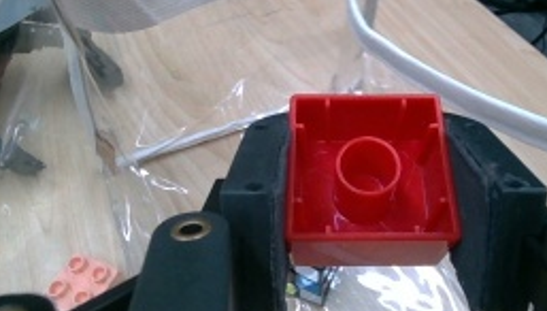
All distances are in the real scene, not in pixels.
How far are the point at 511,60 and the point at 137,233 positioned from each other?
37.8 centimetres

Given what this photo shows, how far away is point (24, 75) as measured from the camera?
16.31 inches

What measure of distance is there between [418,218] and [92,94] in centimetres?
23.1

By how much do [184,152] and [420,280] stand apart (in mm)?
196

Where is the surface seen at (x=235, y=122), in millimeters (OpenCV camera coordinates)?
(-30, -27, 380)

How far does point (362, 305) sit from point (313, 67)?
0.722 ft

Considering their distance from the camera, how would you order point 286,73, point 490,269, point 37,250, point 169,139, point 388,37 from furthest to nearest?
point 388,37, point 286,73, point 169,139, point 37,250, point 490,269

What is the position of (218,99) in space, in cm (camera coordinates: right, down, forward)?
(-4.6, -4.9, 40.3)

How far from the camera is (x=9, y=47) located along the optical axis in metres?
0.345

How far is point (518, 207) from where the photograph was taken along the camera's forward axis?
7.0 cm

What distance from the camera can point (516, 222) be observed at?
7.1 cm

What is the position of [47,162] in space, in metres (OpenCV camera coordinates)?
(-0.165, 0.004, 0.362)

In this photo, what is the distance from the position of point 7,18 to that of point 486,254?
0.336 metres

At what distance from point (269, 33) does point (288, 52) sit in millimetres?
33

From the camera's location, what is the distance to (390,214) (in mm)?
96

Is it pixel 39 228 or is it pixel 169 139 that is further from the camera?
pixel 169 139

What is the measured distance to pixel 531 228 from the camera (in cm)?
7.2

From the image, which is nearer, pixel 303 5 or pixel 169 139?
pixel 169 139

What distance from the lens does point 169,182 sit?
35.2cm

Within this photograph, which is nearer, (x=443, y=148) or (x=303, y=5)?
(x=443, y=148)

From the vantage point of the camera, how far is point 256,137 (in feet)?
0.305

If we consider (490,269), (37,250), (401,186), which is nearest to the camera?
(490,269)

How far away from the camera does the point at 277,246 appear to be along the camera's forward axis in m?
0.078
